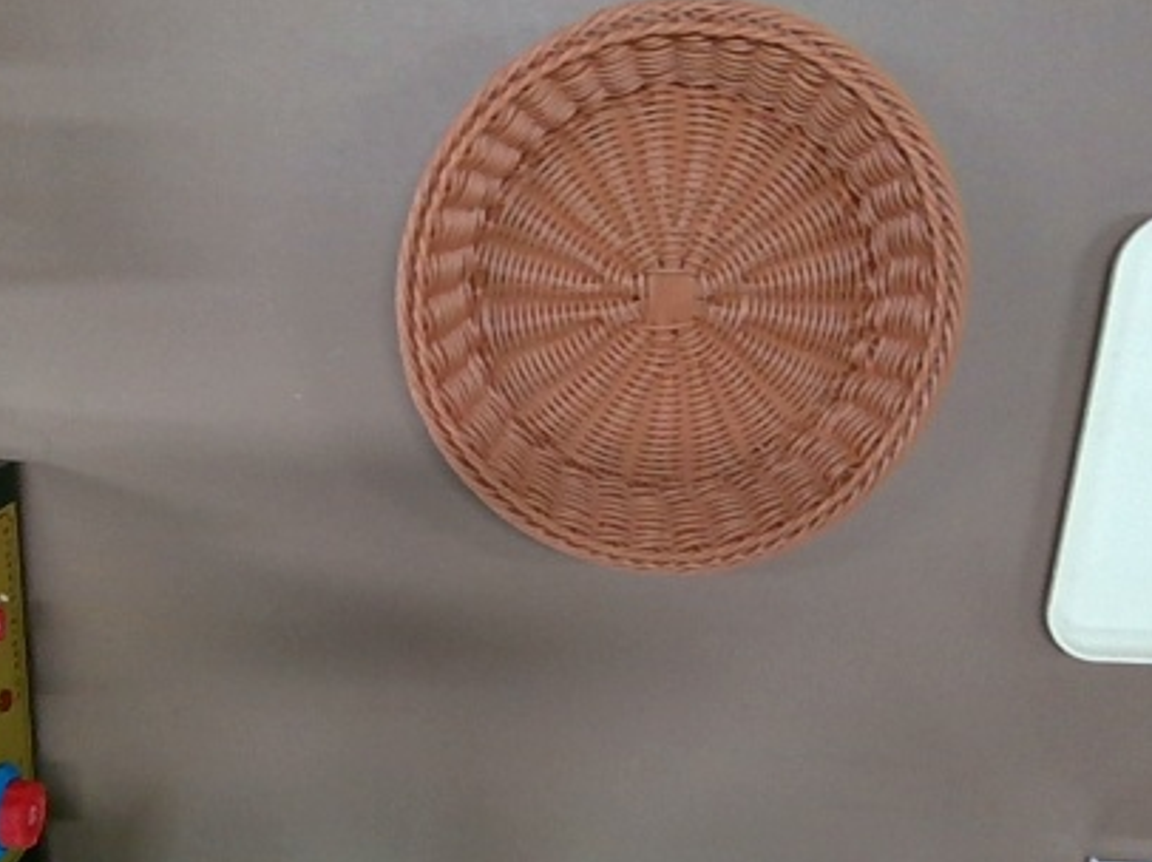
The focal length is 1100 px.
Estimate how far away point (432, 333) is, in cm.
58.9
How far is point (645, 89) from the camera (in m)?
0.572
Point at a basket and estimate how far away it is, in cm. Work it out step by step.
Position in the image: (688, 253)
Endpoints: (663, 567), (700, 1)
Size in pixels = √((700 − 663)² + (567 − 1)²) = 567 px
Physical size ≈ 28.8 cm
Depth = focal length × physical size ÷ size in pixels = 1100 × 28.8 ÷ 567 = 55.9 cm
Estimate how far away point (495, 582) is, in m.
0.677
